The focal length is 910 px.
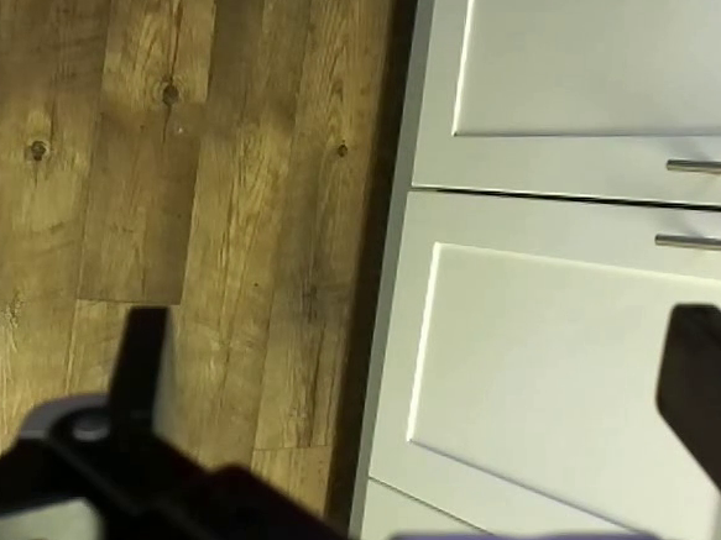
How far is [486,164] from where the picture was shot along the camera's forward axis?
1.23 m

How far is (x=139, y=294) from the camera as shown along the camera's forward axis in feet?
3.90

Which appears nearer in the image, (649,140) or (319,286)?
(649,140)

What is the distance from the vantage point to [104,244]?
1.15 metres

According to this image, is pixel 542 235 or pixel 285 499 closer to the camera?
pixel 285 499

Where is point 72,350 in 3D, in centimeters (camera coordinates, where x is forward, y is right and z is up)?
(113.7, -37.2, -10.4)

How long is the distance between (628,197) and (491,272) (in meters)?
0.22

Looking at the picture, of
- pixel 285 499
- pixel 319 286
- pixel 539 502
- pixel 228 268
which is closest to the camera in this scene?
pixel 285 499

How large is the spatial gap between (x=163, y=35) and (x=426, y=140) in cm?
40.7

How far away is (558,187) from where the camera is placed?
1.14 meters

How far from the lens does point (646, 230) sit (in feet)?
3.40

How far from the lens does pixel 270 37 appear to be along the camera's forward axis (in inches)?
50.14

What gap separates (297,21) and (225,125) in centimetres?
19.4

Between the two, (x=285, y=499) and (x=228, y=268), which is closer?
(x=285, y=499)

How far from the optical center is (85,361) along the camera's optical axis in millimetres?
1152

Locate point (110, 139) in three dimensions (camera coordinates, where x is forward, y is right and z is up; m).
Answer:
(1.132, -0.320, 0.168)

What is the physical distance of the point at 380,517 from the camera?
1.35m

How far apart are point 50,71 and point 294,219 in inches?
16.76

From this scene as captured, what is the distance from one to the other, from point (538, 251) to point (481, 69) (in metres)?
0.27

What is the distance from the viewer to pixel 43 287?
1100mm

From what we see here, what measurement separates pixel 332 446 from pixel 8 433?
52.9 centimetres

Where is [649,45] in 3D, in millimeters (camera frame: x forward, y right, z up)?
(1046, 316, 250)

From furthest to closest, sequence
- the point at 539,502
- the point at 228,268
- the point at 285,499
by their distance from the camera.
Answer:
the point at 228,268 > the point at 539,502 > the point at 285,499
